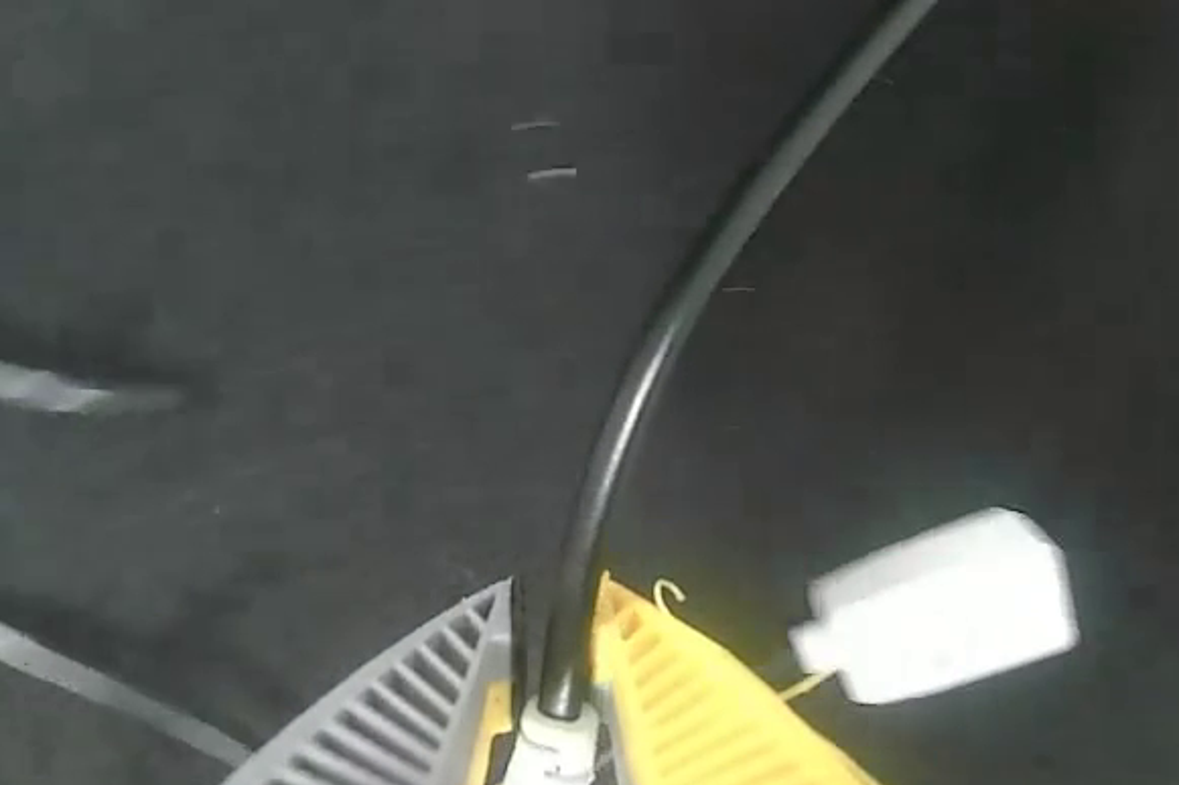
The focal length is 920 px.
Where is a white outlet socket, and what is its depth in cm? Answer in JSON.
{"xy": [944, 605], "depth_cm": 21.4}
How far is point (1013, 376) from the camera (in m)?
0.200
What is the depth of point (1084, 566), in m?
0.216
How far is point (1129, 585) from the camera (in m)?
0.218
